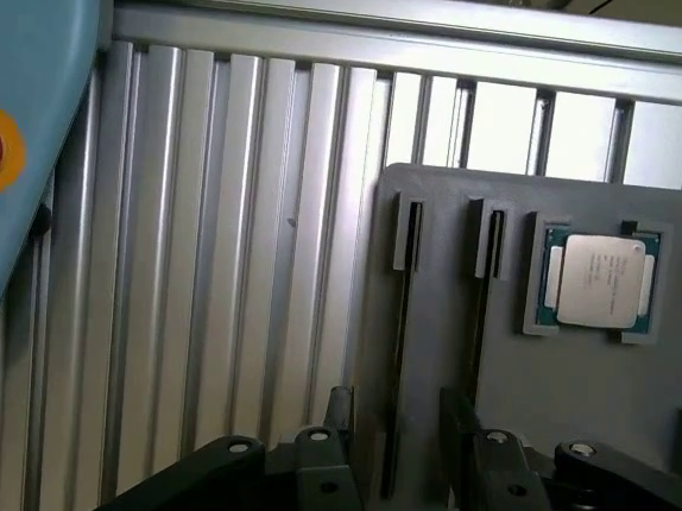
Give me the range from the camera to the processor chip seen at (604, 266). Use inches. 8.4 in.
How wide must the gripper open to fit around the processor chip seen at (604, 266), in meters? 0.038 m.
